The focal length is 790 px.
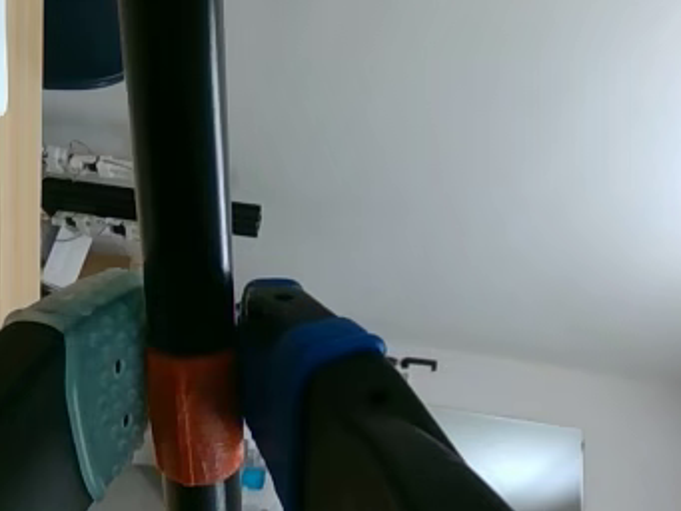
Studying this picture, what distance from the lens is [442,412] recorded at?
8.448 ft

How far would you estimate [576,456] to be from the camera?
2.535 meters

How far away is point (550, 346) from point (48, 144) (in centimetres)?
164.5

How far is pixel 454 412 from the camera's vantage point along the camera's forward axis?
2.578m

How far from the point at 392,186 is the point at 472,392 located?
95.2cm

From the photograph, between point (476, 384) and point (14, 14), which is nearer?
point (14, 14)

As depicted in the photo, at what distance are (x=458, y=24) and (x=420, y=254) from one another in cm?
80.0

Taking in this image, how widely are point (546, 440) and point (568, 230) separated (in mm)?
837

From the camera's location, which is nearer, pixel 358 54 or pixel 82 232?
pixel 358 54

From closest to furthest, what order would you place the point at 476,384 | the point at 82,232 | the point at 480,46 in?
the point at 480,46
the point at 82,232
the point at 476,384

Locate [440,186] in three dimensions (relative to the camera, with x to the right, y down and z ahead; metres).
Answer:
(0.238, -0.167, 1.945)

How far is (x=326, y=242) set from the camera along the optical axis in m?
2.204

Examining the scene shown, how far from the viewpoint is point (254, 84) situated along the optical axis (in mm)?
1711

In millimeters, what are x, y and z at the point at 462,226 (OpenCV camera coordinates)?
(311, -74, 2073)

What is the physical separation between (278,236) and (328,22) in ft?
2.561

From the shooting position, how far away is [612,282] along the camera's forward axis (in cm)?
222.0

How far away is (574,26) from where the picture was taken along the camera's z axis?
4.987ft

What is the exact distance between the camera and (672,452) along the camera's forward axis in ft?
8.380

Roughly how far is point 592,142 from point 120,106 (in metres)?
1.082

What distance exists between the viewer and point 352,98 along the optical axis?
1723 millimetres

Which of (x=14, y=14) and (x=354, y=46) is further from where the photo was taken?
(x=354, y=46)

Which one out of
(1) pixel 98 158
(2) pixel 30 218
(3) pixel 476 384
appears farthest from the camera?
(3) pixel 476 384

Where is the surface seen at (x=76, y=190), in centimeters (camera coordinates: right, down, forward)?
(-67.4, -16.6, 194.9)
